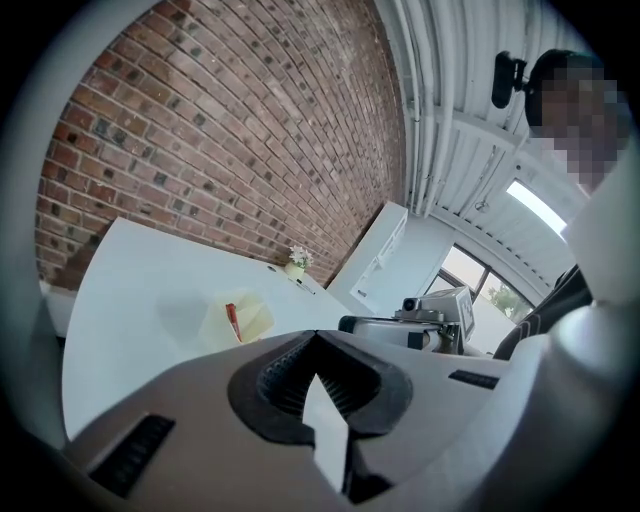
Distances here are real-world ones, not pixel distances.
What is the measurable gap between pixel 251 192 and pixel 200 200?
0.717 ft

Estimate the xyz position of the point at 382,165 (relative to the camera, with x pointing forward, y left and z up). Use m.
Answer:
(1.267, -0.612, 0.869)

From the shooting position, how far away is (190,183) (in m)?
0.413

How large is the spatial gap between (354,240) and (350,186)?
2.382 feet

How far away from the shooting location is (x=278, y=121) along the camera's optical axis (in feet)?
1.641

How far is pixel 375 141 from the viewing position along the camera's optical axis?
3.285 ft

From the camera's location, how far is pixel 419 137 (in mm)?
1205

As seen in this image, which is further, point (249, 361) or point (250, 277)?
point (250, 277)

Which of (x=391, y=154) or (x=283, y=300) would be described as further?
(x=391, y=154)

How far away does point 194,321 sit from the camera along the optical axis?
0.251 m

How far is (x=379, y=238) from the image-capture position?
1595 mm

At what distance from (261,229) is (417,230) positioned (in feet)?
8.949

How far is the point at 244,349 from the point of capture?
0.239 ft

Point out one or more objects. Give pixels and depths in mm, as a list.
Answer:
- holder (245,319): 295 mm

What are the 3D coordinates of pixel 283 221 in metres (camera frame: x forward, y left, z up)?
(0.840, 0.202, 0.195)

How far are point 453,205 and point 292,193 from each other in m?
2.882

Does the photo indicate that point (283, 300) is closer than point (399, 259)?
Yes

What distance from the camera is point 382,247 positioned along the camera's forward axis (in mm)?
1566
